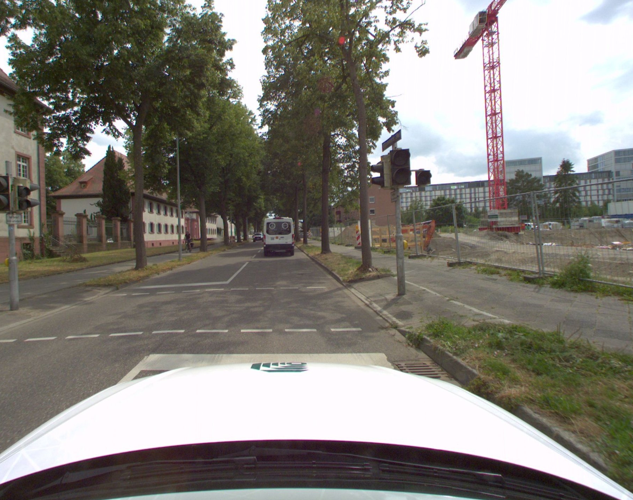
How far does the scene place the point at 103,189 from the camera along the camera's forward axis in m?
36.6

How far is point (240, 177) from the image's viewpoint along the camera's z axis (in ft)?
130

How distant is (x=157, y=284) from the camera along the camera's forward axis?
11.1 m

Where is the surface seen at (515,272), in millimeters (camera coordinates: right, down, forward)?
(4784, 529, 9091)

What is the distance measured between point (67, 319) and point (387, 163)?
7.43 metres

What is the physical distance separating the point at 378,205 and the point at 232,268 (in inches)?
2691

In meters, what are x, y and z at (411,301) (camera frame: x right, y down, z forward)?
(1.81, 0.98, 7.09)

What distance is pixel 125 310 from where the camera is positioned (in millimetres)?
7043

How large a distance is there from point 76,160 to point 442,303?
657 inches

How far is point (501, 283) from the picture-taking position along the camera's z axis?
821 centimetres

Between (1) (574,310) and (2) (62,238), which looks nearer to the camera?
(1) (574,310)

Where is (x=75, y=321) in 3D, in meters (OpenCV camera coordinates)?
(-4.78, 1.40, 6.25)

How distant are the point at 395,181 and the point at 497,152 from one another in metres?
71.9

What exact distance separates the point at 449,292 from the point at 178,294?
6.52 metres

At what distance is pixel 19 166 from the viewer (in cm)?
2158

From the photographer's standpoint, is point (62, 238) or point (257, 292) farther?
point (62, 238)

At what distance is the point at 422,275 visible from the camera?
1004 centimetres

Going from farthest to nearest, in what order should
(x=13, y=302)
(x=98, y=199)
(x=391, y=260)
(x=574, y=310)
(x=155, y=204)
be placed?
1. (x=155, y=204)
2. (x=98, y=199)
3. (x=391, y=260)
4. (x=13, y=302)
5. (x=574, y=310)

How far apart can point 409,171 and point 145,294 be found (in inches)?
303

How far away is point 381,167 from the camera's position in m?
7.39

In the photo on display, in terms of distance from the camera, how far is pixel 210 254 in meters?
24.9

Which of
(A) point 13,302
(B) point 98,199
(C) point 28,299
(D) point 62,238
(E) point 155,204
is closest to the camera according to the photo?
(A) point 13,302

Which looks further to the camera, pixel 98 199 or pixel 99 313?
pixel 98 199
